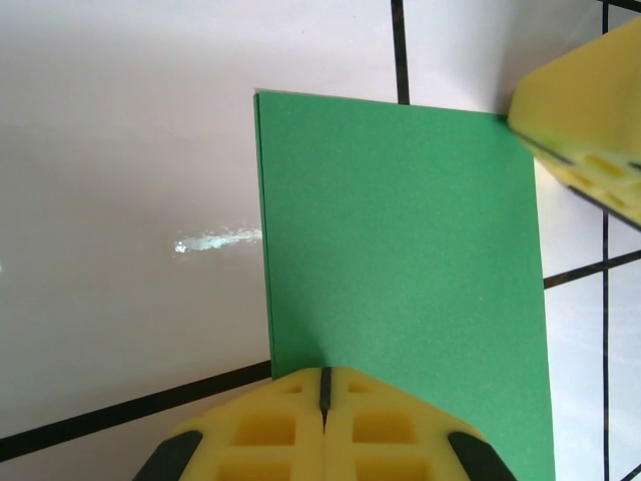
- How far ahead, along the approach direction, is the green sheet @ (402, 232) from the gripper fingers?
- 27 mm
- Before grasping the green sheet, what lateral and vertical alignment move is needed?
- 20 mm right, then 28 mm up
